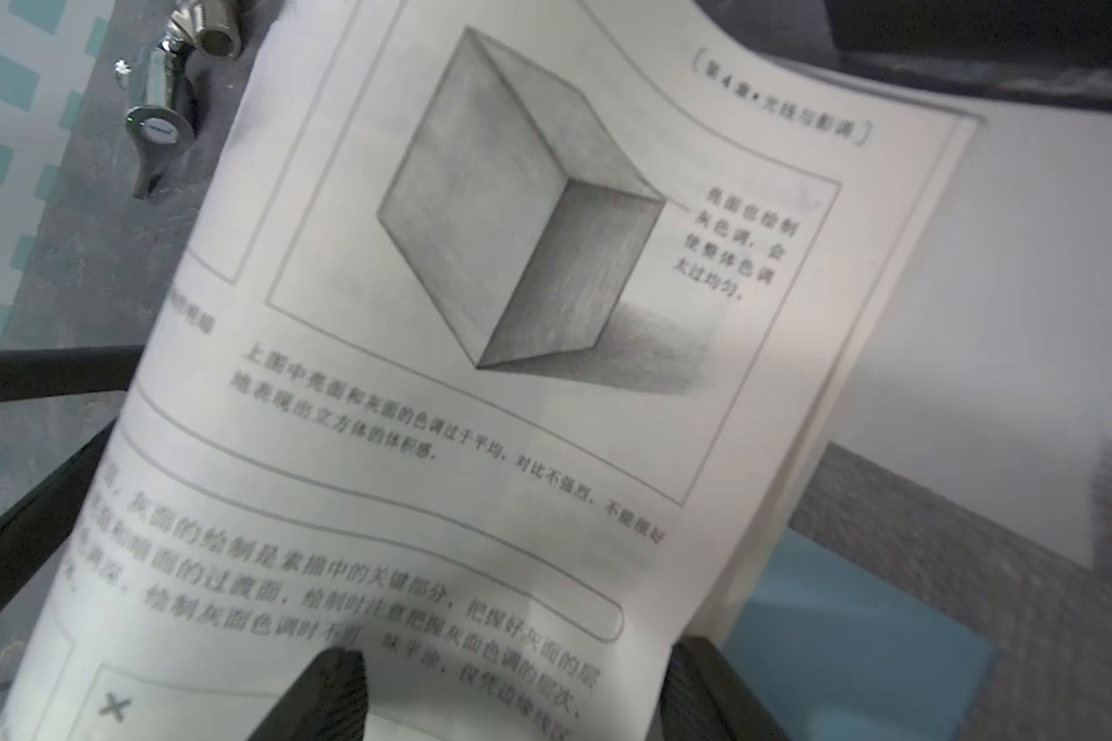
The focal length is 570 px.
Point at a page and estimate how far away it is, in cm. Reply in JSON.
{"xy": [517, 448], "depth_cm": 10.6}
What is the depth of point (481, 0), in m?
0.084
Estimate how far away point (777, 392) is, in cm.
10.3
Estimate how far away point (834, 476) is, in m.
0.099
